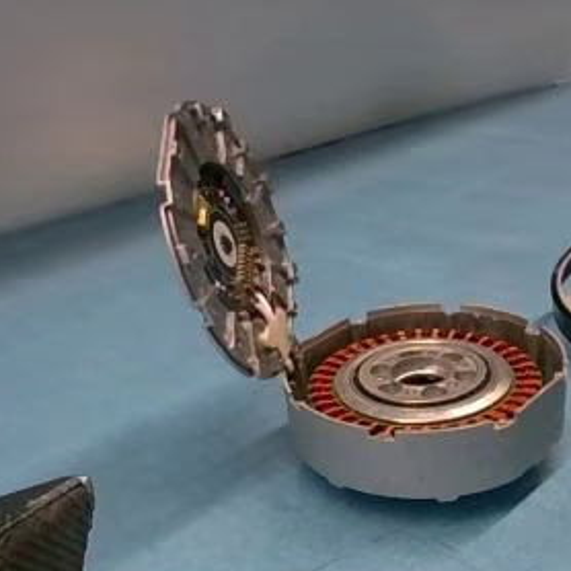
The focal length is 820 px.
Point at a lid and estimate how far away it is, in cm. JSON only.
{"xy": [222, 224], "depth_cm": 27.1}
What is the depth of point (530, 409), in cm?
24.6
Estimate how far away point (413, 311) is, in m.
0.31
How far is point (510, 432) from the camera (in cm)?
24.3
